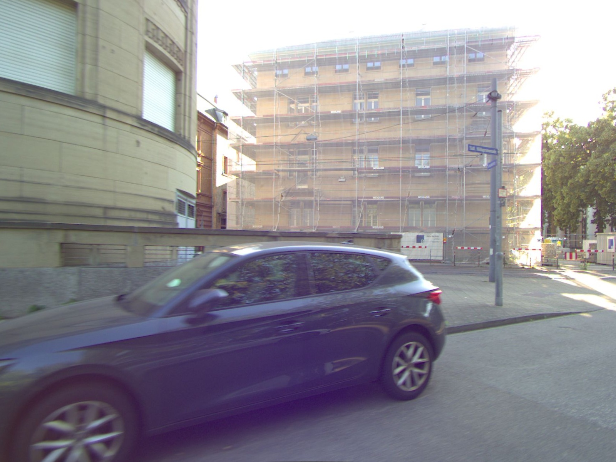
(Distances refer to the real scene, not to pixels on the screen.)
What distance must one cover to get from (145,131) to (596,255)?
30.8m

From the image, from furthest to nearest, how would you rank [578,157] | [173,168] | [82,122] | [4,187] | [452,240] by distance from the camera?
[578,157] → [452,240] → [173,168] → [82,122] → [4,187]

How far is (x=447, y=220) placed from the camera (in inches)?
1062

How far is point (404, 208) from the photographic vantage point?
90.9 feet

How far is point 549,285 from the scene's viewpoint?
12.8 metres

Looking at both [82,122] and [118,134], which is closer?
[82,122]

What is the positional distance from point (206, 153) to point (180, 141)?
28.4 m

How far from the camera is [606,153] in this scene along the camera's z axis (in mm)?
35782

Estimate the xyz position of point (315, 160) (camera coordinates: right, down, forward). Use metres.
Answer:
(0.53, -4.90, 27.46)

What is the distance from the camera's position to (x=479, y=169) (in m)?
25.8

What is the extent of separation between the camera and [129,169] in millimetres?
8296

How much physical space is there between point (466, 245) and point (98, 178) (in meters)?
22.4

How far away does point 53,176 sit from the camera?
707cm

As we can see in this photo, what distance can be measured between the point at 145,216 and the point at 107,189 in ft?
3.56

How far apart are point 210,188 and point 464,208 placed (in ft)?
77.9

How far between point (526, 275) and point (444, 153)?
40.1ft

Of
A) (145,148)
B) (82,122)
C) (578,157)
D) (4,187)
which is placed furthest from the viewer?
(578,157)

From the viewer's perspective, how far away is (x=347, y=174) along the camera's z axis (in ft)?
93.8

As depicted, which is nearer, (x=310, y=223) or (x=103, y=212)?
(x=103, y=212)

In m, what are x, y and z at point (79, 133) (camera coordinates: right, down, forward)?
(-4.40, -1.81, 7.38)

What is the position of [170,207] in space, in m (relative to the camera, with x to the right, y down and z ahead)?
(-3.47, -0.57, 9.63)

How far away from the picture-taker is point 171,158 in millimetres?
9705

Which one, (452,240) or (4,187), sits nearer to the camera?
(4,187)
